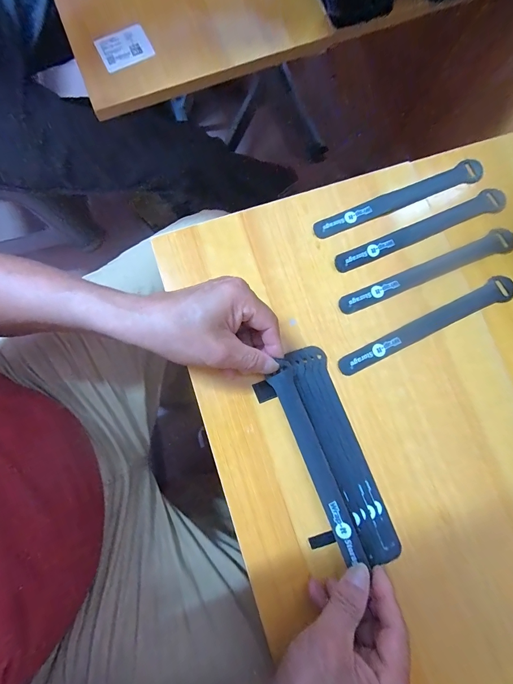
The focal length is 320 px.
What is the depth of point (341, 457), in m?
0.284
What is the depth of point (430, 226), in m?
0.336
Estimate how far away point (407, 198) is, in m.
0.345
